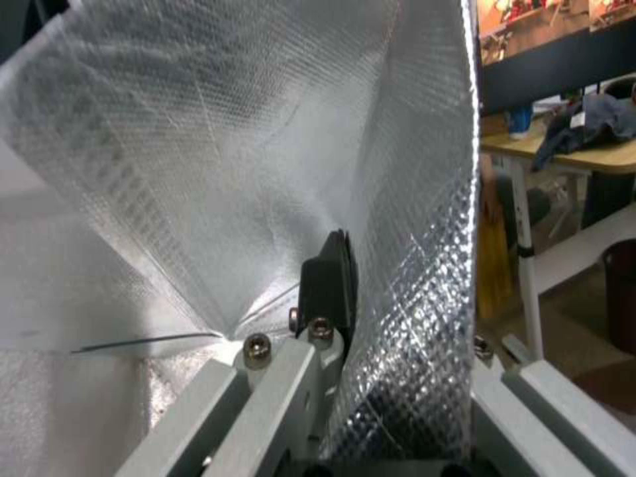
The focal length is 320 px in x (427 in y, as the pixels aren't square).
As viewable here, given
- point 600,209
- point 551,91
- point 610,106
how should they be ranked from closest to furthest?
point 610,106 → point 551,91 → point 600,209

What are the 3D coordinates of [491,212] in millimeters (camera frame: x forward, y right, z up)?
(1615, 860, 108)

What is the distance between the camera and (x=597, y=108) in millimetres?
747

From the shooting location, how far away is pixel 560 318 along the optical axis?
4.820ft

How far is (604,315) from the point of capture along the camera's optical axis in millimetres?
1386

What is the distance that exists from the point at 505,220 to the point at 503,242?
0.272ft

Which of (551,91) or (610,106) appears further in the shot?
(551,91)

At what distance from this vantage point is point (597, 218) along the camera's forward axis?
1.352 metres

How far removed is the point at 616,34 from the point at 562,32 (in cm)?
12.1

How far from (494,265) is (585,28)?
0.972m

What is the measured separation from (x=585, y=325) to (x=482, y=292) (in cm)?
41.7

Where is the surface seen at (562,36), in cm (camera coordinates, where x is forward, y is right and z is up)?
(89.3, 67.7, 43.2)

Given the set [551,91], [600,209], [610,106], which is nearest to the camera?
[610,106]

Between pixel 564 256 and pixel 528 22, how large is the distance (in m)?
0.671

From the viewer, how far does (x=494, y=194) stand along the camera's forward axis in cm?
161.4

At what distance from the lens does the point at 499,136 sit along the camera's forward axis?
113.5 cm

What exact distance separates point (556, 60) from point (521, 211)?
35.6 centimetres

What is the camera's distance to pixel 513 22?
0.939m

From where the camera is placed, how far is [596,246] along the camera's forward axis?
4.023 feet

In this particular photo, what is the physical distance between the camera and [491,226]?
162.4 centimetres

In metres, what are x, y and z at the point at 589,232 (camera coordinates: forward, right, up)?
(1.211, 1.017, 0.026)

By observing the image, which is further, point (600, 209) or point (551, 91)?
point (600, 209)
